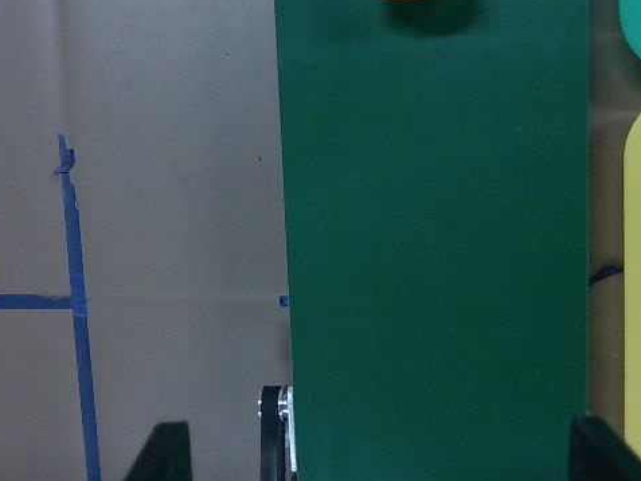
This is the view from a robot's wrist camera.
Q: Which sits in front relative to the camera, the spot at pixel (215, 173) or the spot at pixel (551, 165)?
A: spot at pixel (551, 165)
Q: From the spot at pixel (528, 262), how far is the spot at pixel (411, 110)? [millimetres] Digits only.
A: 94
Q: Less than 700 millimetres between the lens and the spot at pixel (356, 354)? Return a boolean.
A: true
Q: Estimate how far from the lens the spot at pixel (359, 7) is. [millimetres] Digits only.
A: 296
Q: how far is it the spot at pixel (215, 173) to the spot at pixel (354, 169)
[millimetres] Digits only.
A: 121
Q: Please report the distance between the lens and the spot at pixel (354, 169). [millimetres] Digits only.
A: 309
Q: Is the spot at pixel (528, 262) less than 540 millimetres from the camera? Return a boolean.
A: true
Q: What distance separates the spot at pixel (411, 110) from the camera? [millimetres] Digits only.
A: 300
